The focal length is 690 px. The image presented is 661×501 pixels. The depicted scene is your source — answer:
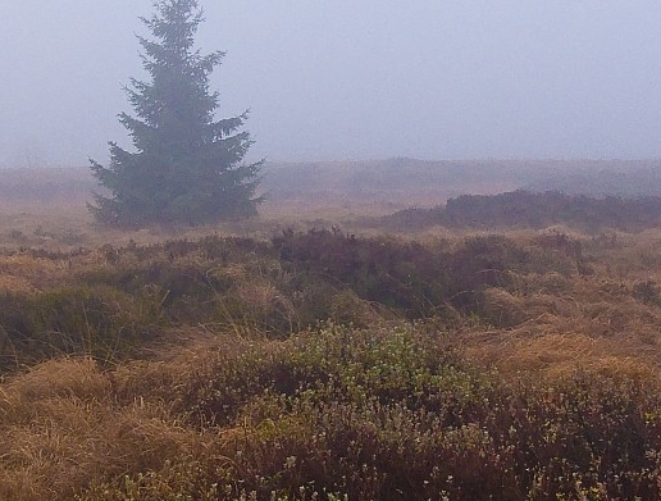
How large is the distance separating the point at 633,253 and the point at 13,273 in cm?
922

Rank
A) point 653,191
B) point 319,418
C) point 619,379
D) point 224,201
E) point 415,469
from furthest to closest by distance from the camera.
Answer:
point 653,191, point 224,201, point 619,379, point 319,418, point 415,469

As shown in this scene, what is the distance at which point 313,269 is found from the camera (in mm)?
8514

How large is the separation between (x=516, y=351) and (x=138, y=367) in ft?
10.1

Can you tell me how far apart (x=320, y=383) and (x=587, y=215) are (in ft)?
42.9

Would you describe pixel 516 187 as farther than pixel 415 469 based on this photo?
Yes

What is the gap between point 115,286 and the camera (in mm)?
7763

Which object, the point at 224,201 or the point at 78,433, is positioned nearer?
the point at 78,433

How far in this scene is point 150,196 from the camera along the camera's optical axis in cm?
1827

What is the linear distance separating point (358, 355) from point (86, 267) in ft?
16.9

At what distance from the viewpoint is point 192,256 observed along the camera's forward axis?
9.16 m

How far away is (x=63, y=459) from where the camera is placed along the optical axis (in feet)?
12.9

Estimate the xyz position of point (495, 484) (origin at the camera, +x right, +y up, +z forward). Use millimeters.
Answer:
(772, -1099, 3178)

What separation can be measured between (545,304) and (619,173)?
843 inches

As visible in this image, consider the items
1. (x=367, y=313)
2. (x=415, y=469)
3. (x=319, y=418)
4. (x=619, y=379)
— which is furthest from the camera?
(x=367, y=313)

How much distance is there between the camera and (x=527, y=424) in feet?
12.5

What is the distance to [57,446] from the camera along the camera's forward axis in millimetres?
4088

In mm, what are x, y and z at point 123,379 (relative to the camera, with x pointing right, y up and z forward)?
(-1558, -981, 5229)

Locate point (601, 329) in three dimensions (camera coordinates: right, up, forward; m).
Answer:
(2.64, -0.78, 6.61)

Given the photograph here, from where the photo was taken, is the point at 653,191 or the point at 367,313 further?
the point at 653,191

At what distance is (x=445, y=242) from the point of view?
11450 millimetres

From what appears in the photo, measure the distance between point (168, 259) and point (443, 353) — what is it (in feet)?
16.3

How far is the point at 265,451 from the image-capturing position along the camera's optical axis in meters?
3.63
